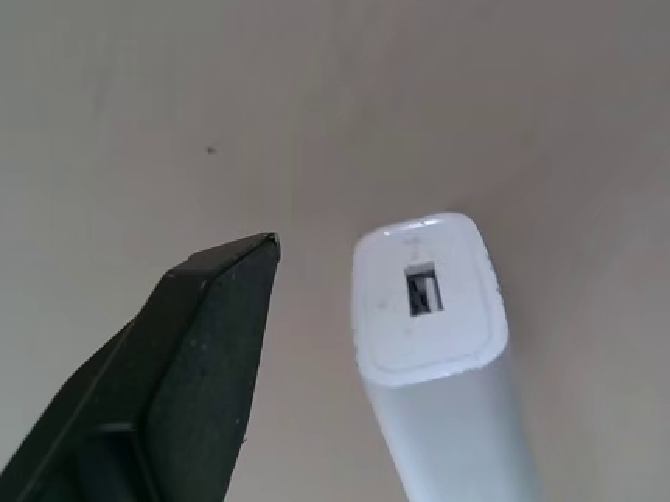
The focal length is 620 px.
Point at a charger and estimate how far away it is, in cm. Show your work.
Pixel: (443, 381)
Endpoints: (370, 399), (510, 372)
Apparent span = √((510 - 370)² + (399 - 372)²) = 143 px
Real span ≈ 2.2 cm
Depth = focal length · real span / apparent span = 620 · 2.2 / 143 = 9.5 cm
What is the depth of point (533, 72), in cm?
10.7
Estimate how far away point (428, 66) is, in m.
0.105
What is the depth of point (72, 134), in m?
0.107
